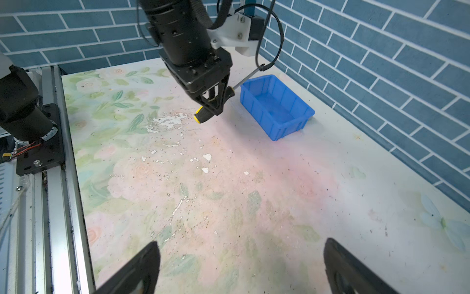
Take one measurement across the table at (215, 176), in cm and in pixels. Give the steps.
Actual size ≈ 82.6 cm
Opposite edges: (78, 176), (419, 176)
Size in the image = 419 - 78 = 341 px
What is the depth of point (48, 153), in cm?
34.9
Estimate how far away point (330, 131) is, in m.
0.51
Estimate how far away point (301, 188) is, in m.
0.38
